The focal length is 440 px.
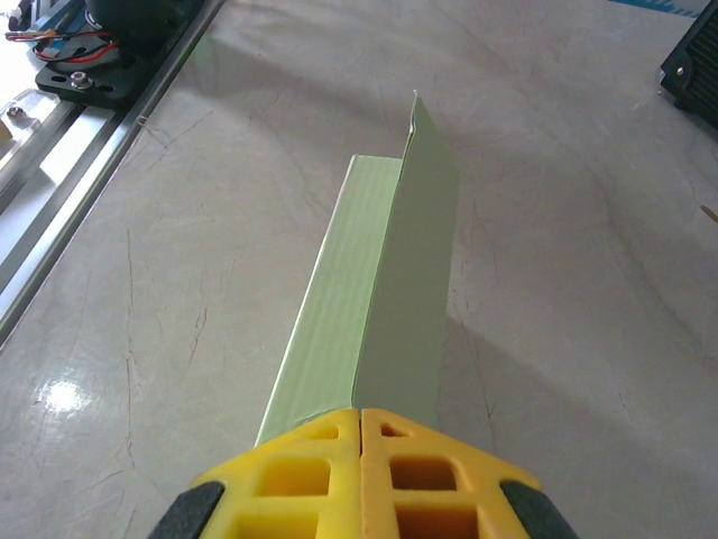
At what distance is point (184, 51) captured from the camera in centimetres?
37.4

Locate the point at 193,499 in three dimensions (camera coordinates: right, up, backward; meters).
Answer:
(-0.022, -0.031, -0.060)

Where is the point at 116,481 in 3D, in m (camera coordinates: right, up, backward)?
(-0.107, -0.094, -0.196)

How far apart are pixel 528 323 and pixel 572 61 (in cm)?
32.2

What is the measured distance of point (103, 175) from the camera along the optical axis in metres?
0.292

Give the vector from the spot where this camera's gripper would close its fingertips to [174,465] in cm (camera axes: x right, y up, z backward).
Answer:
(-8.4, -5.5, -10.9)

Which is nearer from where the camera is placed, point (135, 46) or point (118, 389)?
point (118, 389)

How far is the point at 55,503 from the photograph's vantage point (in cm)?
18.9

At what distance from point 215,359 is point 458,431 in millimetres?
131

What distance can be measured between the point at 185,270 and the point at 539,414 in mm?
214

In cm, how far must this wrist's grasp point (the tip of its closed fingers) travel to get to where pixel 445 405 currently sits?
15.2

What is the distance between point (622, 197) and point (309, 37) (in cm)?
30.4

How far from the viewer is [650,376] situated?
0.841 ft

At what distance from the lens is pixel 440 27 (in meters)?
0.446

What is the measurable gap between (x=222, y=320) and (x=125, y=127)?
0.178 metres

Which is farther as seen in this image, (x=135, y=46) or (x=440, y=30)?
(x=440, y=30)

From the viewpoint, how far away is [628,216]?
328mm

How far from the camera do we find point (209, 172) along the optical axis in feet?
0.991

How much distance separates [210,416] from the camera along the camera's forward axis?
21.6 cm

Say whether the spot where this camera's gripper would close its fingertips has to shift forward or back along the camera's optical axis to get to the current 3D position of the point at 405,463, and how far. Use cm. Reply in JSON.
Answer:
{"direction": "back", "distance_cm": 2.2}

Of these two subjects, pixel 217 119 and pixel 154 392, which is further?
pixel 217 119

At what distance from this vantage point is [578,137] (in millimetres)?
374

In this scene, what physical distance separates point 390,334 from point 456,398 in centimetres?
12.8

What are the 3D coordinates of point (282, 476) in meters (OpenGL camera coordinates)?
(-0.012, -0.034, -0.072)

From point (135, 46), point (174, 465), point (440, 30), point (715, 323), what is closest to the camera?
point (174, 465)

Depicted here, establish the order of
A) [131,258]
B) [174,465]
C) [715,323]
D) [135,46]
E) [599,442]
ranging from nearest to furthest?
[174,465] < [599,442] < [131,258] < [715,323] < [135,46]

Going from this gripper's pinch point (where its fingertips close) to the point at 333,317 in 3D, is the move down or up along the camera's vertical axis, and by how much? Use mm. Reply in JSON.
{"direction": "up", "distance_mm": 21}
